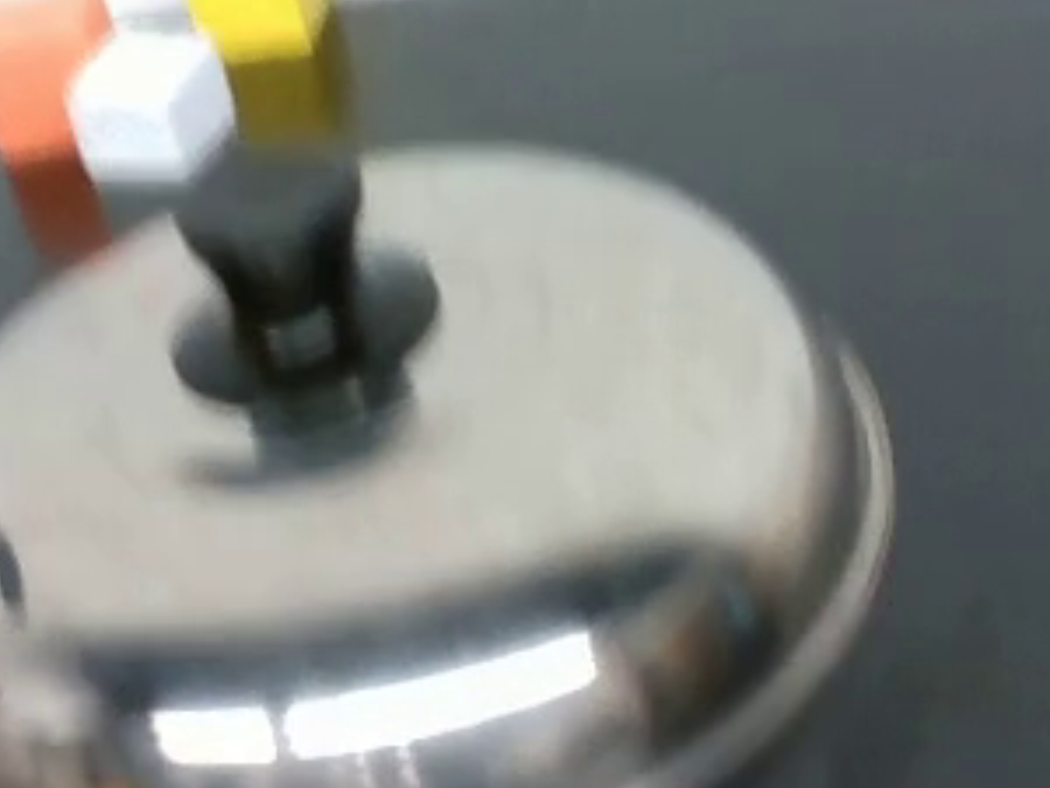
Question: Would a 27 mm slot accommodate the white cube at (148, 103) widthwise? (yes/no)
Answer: no

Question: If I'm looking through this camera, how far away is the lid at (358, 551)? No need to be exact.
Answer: about 373 mm

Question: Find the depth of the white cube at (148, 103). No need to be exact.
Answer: about 589 mm

